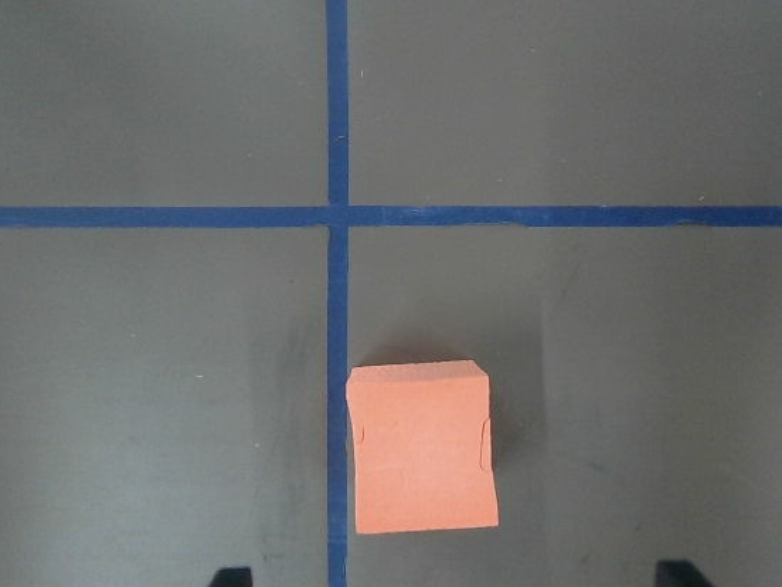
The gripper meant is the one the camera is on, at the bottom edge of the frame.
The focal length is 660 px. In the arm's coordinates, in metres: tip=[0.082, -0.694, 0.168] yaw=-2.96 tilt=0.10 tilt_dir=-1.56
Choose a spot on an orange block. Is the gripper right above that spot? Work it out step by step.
Orange block: pixel (418, 414)
Where the gripper would land: (428, 482)
Offset right in the picture ~ -0.003 m
Offset up in the picture ~ 0.028 m
Picture right, in the arm's axes = (cos(yaw), sin(yaw)) = (cos(-2.96), sin(-2.96)) = (-0.984, -0.181)
Picture up, in the arm's axes = (-sin(yaw), cos(yaw)) = (0.181, -0.984)
Move = offset right * picture right + offset up * picture up = -0.003 * (-0.984, -0.181) + 0.028 * (0.181, -0.984) = (0.008, -0.027) m
Goal = tip + move = (0.082, -0.694) + (0.008, -0.027) = (0.090, -0.721) m
Length of the move = sqrt(0.008**2 + (-0.027)**2) = 0.028 m
Lined up (within 0.02 m)? 0.028 >= 0.02, so no
